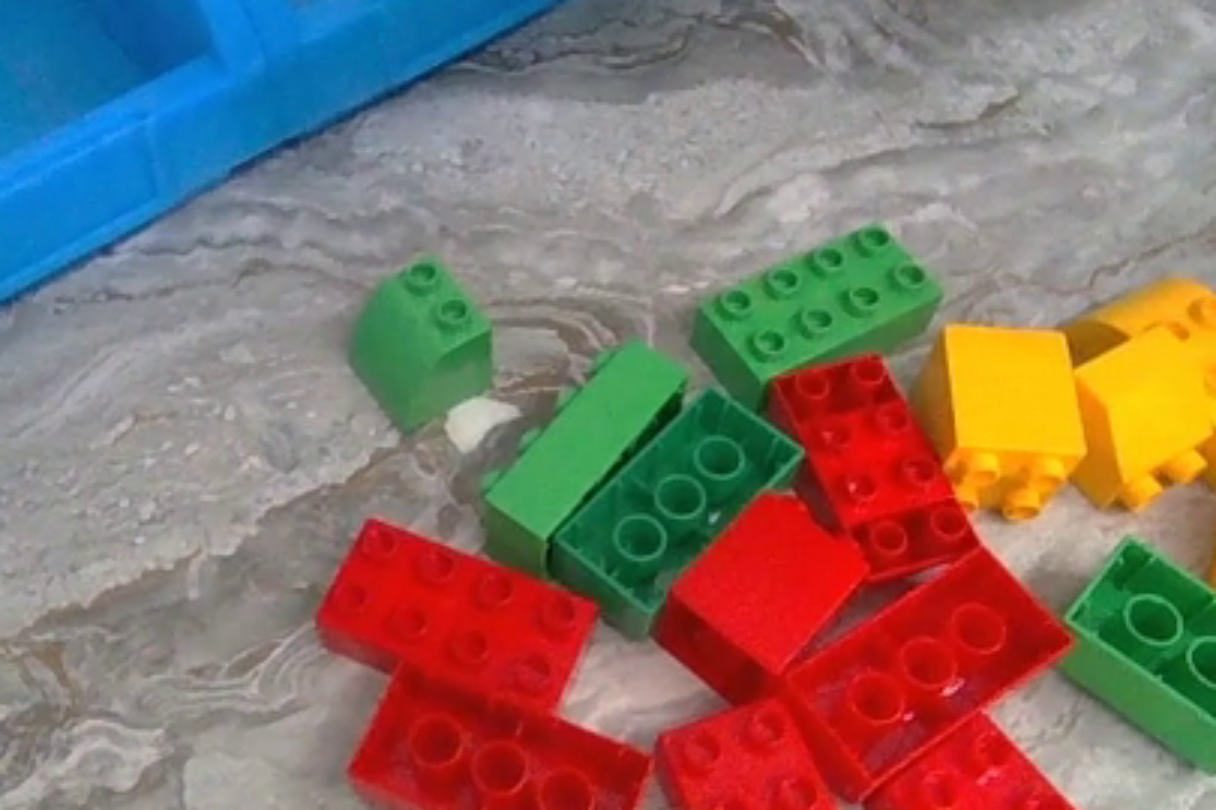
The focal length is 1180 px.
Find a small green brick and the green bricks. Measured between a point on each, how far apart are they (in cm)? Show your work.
Small green brick: pixel (427, 334), depth ≈ 32.3 cm
Green bricks: pixel (668, 502), depth ≈ 30.8 cm
Offset in the image plane ≈ 7.8 cm
Depth offset = 32.3 − 30.8 = 1.5 cm
Total distance = √(offset in the image plane² + depth offset²) = √(7.8² + 1.5²) = 7.9 cm
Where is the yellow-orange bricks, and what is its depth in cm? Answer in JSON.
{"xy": [1103, 409], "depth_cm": 30.1}
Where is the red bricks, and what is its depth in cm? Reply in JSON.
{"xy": [502, 772], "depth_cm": 27.4}
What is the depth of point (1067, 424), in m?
0.29
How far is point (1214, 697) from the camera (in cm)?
27.2
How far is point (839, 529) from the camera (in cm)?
30.1
